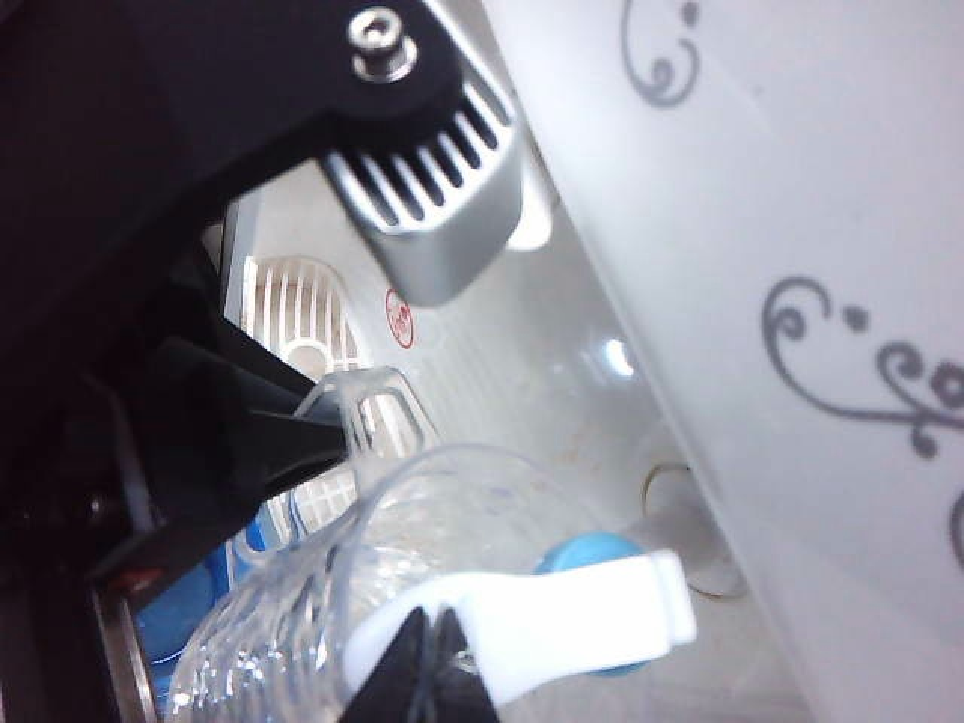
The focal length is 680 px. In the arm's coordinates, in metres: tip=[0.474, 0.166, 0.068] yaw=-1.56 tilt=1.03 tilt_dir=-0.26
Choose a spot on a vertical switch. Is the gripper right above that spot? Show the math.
Vertical switch: at (565, 618)
Spot straight below the gripper: (425, 626)
Offset right in the image: about 0.020 m
Offset up in the image: about 0.002 m
Image right, in the arm's axes = (cos(yaw), sin(yaw)) = (cos(-1.56), sin(-1.56)) = (0.011, -1.000)
Image up, in the arm's axes = (-sin(yaw), cos(yaw)) = (1.000, 0.011)
Move = offset right * image right + offset up * image up = 0.020 * (0.011, -1.000) + 0.002 * (1.000, 0.011) = (0.002, -0.020) m
New position = tip + move = (0.474, 0.166) + (0.002, -0.020) = (0.476, 0.146) m
Distance to move = sqrt(0.002^2 + (-0.020)^2) = 0.02010 m
Lined up (within 0.02 m)? 0.02010 >= 0.02, so no
